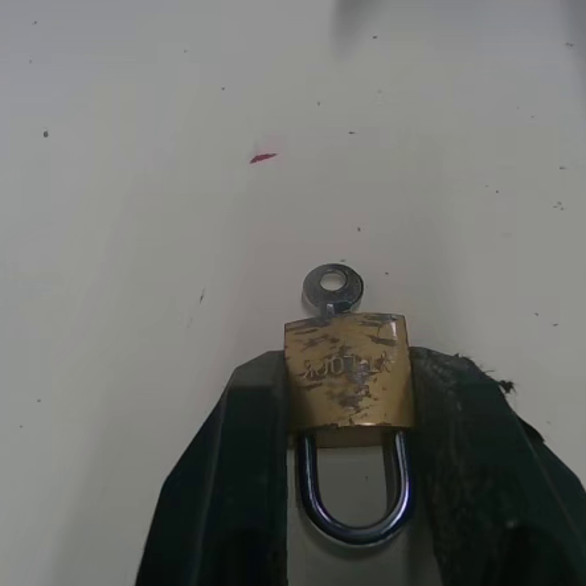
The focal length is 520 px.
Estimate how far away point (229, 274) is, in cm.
12.1
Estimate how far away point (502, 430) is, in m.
0.07
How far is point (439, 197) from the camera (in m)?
0.13
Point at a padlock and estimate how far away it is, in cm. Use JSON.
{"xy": [348, 363], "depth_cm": 9.1}
